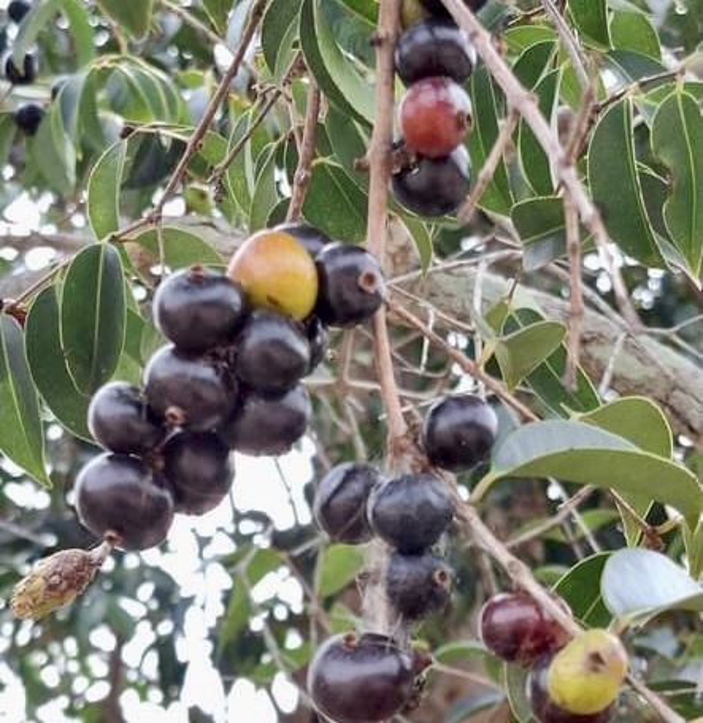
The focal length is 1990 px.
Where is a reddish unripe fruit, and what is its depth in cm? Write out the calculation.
Position in the image: (519, 628)
Edge pixels: (481, 614), (564, 644)
Size in pixels = √((564 − 481)² + (644 − 614)²) = 88 px
Actual size ≈ 1.9 cm
Distance = focal length × actual size / size in pixels = 1990 × 1.9 / 88 = 43.0 cm
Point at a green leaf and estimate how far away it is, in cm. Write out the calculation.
Position in the image: (621, 184)
Edge pixels: (608, 108), (641, 262)
Size in pixels = √((641 − 608)² + (262 − 108)²) = 157 px
Actual size ≈ 4.5 cm
Distance = focal length × actual size / size in pixels = 1990 × 4.5 / 157 = 57.0 cm
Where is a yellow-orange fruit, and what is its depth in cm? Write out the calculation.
Position in the image: (276, 273)
Edge pixels: (243, 243), (313, 306)
Size in pixels = √((313 − 243)² + (306 − 243)²) = 94 px
Actual size ≈ 2.2 cm
Distance = focal length × actual size / size in pixels = 1990 × 2.2 / 94 = 46.6 cm
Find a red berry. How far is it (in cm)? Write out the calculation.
Position in the image: (434, 116)
Edge pixels: (427, 156), (443, 76)
Size in pixels = √((443 − 427)² + (156 − 76)²) = 82 px
Actual size ≈ 2.0 cm
Distance = focal length × actual size / size in pixels = 1990 × 2.0 / 82 = 48.5 cm
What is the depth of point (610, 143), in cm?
56.9
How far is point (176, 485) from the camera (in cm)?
46.4
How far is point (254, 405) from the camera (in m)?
0.460
